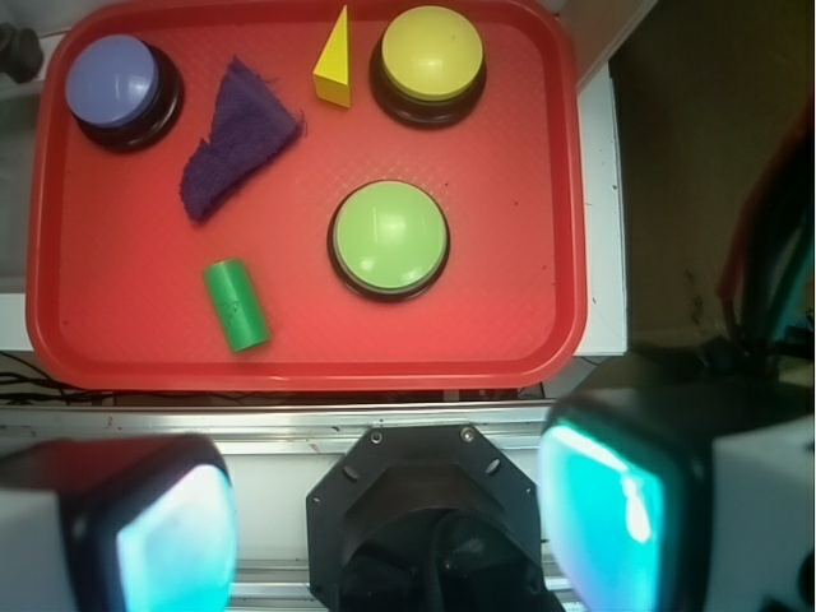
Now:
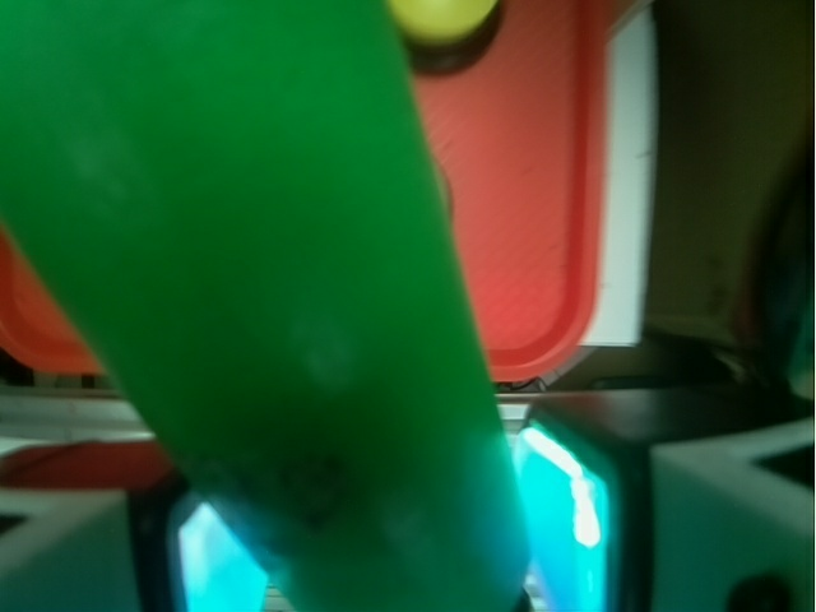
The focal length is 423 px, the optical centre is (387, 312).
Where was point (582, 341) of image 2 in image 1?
[578, 349]
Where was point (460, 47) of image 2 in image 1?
[453, 104]
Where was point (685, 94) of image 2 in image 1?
[648, 134]
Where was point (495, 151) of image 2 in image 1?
[487, 188]
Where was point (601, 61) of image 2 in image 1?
[572, 110]
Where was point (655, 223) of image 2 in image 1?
[633, 244]
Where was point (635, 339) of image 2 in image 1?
[625, 349]
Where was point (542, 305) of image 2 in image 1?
[538, 319]
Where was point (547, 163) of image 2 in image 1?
[533, 197]
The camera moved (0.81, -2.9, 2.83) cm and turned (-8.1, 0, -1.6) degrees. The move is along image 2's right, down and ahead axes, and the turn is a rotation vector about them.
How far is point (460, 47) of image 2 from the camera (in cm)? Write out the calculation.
In image 1: (453, 104)
Lens distortion: too large to triangulate
Depth ≈ 24.1 cm
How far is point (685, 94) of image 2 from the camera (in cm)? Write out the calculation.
In image 1: (648, 134)
Lens distortion: too large to triangulate
Depth ≈ 25.7 cm
